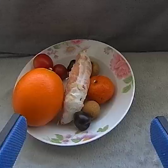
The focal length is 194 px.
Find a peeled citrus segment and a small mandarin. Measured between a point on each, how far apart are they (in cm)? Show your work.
Peeled citrus segment: pixel (78, 88), depth ≈ 24.3 cm
Small mandarin: pixel (100, 89), depth ≈ 25.2 cm
Offset across the image ≈ 3.0 cm
Depth offset = 25.2 - 24.3 = 0.9 cm
Distance = √(offset across the image² + depth offset²) = √(3.0² + 0.9²) = 3.1 cm
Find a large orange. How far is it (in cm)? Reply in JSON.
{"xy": [39, 95], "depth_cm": 21.5}
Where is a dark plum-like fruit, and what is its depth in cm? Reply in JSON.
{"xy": [82, 120], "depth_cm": 23.1}
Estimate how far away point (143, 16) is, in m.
0.27
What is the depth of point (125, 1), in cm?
25.5
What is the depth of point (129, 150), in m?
0.23
